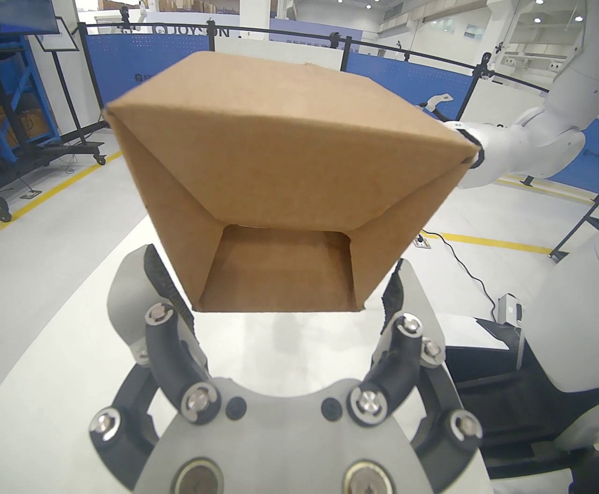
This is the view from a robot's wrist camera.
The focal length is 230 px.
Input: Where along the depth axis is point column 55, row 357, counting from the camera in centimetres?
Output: 26.4 cm
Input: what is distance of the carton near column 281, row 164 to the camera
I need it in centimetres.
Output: 5.1 cm
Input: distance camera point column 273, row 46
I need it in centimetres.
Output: 224.0 cm
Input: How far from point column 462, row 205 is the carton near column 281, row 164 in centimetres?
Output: 280.3 cm
